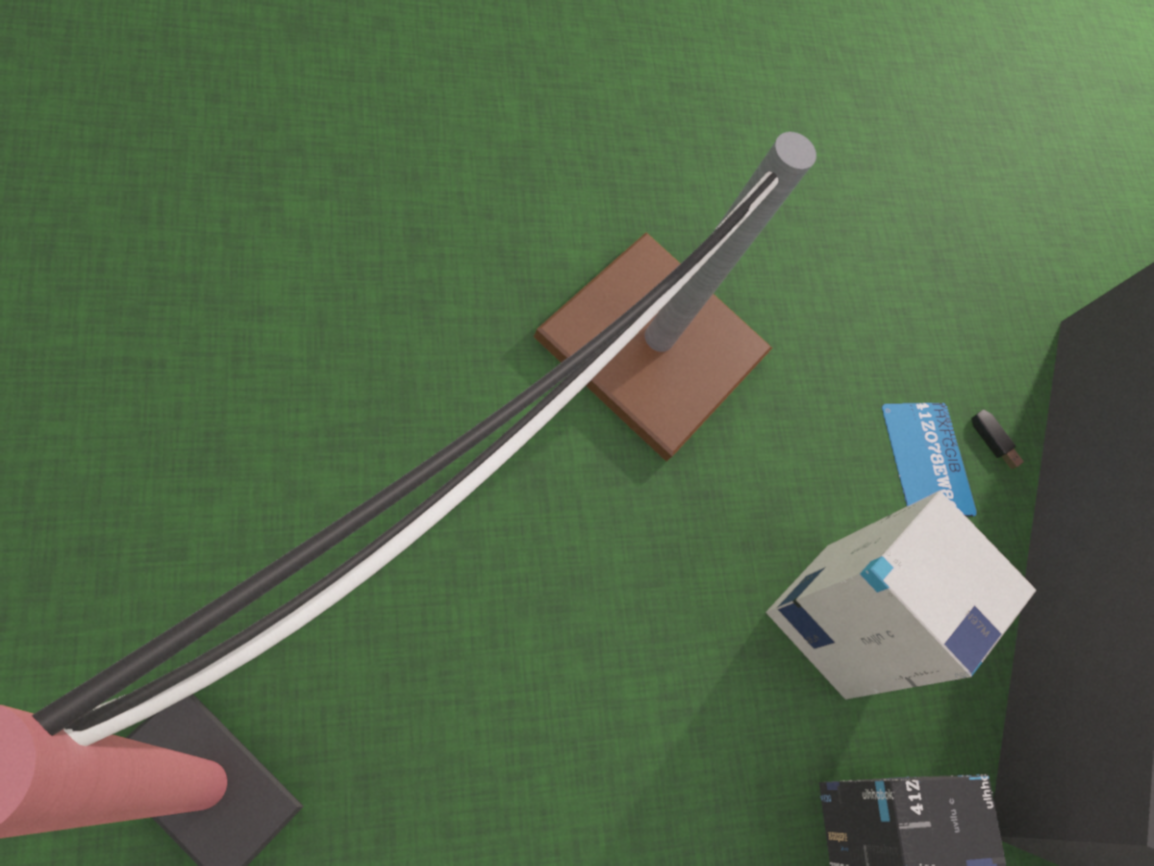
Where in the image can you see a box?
(903, 601)

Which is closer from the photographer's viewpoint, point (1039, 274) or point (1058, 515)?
point (1058, 515)

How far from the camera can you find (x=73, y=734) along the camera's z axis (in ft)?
0.614

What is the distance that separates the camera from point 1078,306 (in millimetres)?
739

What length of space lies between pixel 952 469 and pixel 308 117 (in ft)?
1.683

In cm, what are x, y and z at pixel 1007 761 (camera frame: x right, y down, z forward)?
(27.0, 20.6, 57.0)

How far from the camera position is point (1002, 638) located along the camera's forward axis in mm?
610

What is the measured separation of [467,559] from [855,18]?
0.594m

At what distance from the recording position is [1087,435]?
2.079 feet

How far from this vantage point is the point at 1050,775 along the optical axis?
0.531 meters

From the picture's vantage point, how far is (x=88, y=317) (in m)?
0.535

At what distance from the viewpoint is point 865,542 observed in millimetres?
525

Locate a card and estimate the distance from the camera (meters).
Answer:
[927, 453], 0.648 meters

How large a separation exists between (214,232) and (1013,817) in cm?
60.7

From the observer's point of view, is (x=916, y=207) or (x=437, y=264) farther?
(x=916, y=207)

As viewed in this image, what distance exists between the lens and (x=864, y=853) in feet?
1.621

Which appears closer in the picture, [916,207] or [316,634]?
[316,634]

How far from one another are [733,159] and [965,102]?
0.812ft

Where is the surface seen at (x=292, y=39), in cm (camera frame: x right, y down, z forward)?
(-20.1, -27.7, 64.1)
